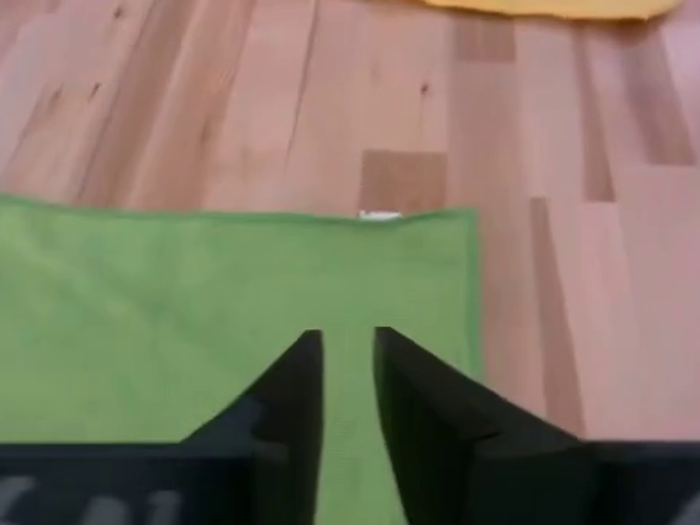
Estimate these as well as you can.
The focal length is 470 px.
Lining my fingers up with the small white care tag near (371, 216) takes a sideways move of 2.7cm to the right.
From the fingertips, the distance to the green towel near (75, 325) comes to 17.8cm.
Measured along the approach axis, the fingertips are short of the small white care tag near (371, 216) by 15.2cm.
